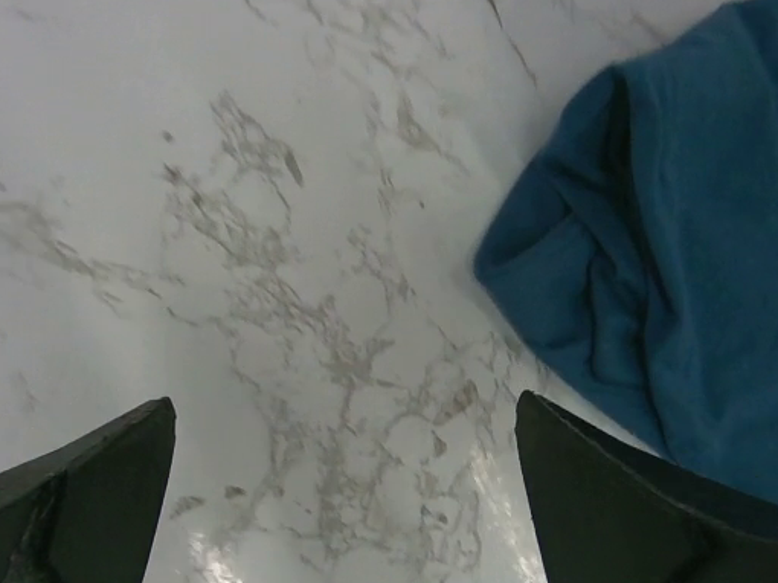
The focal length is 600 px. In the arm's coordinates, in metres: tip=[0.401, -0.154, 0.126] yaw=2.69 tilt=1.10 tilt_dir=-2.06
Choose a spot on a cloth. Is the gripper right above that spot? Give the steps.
Cloth: pixel (653, 254)
Going straight down, the gripper lands at: (326, 433)
Gap right in the image: about 0.128 m
Gap up in the image: about 0.068 m
Image right, in the arm's axes = (cos(yaw), sin(yaw)) = (cos(2.69), sin(2.69)) = (-0.900, 0.436)
Image up, in the arm's axes = (-sin(yaw), cos(yaw)) = (-0.436, -0.900)
Move = gap right * image right + gap up * image up = 0.128 * (-0.900, 0.436) + 0.068 * (-0.436, -0.900) = (-0.145, -0.005) m
New position = tip + move = (0.401, -0.154) + (-0.145, -0.005) = (0.256, -0.159) m
Length of the move = sqrt((-0.145)^2 + (-0.005)^2) = 0.145 m
Lined up (within 0.02 m)? 0.145 >= 0.02, so no
